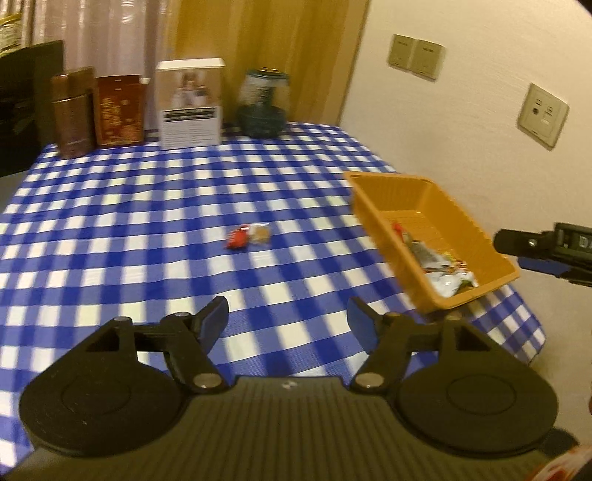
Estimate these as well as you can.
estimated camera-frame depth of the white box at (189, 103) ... 49.0 cm
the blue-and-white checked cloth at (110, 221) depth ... 34.5 cm
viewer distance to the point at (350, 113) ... 75.8 cm
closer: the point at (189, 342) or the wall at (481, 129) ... the point at (189, 342)
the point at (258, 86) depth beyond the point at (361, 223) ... 11.9 cm
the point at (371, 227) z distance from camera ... 39.1 cm
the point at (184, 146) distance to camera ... 54.8 cm
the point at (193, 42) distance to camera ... 50.7 cm
